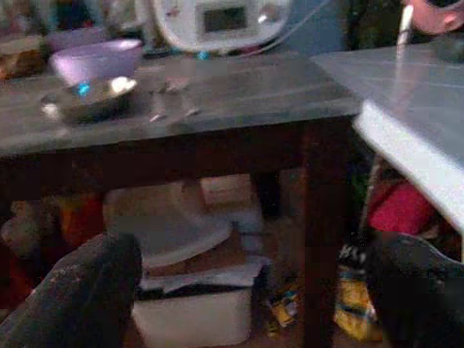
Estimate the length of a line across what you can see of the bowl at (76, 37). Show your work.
True size ~ 13.4 cm
Endpoints: (47, 43), (106, 31)
Size in the image = sqrt((106 - 47)**2 + (43 - 31)**2) = 60 px
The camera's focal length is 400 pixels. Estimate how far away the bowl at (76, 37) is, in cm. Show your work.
Depth = focal length * true size / size in the image = 400 * 13.4 / 60 = 89.3 cm
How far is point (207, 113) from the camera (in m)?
0.499
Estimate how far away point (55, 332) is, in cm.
6.2
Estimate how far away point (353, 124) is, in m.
0.489
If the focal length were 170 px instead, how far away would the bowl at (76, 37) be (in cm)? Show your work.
Depth = focal length * true size / size in the image = 170 * 13.4 / 60 = 38.0 cm
